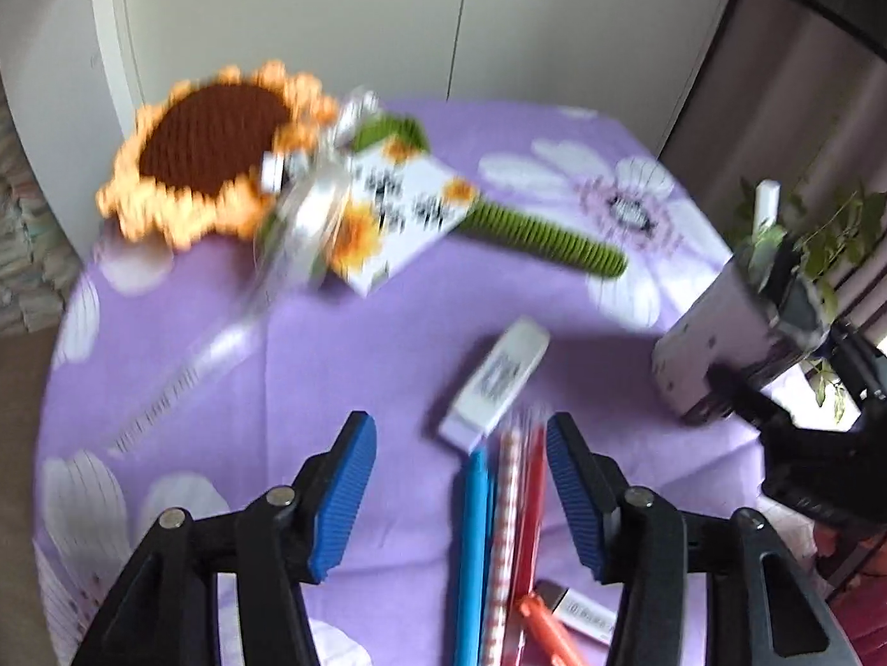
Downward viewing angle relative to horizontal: 57 deg
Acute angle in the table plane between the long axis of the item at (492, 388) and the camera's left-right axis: 53 deg
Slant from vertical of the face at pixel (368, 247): 82 deg
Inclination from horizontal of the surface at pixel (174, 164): 47 deg
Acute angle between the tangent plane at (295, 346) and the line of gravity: 90 deg
